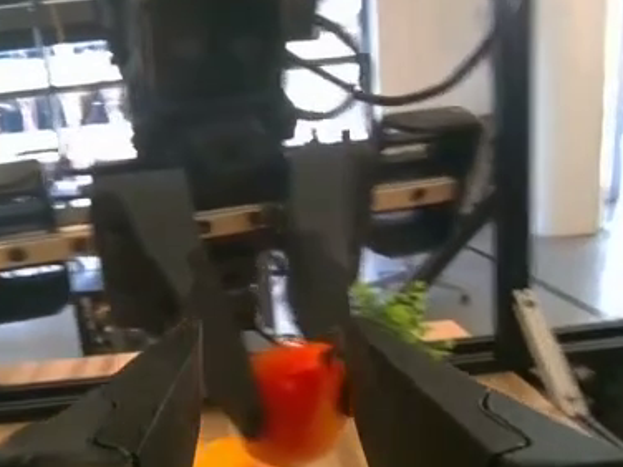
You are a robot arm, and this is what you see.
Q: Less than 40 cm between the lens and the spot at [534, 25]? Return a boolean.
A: false
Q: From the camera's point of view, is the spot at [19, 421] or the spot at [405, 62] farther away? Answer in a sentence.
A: The spot at [405, 62] is further away.
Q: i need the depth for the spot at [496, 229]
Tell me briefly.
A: 67.1 cm or so.
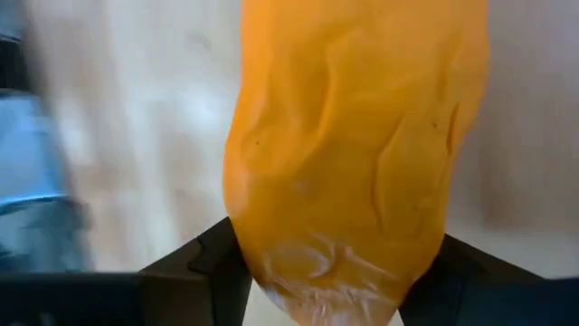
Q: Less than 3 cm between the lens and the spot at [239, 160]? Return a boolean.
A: false
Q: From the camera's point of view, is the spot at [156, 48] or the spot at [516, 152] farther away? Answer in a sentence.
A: The spot at [156, 48] is further away.
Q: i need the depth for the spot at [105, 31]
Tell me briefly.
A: 18.6 cm or so.
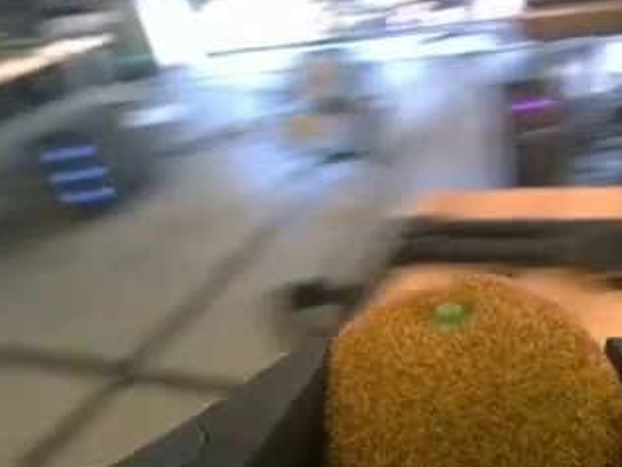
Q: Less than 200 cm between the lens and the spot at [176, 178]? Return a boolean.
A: false
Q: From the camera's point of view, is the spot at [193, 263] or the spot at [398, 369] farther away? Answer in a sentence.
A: The spot at [193, 263] is further away.
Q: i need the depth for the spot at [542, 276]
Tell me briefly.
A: 64.1 cm or so.
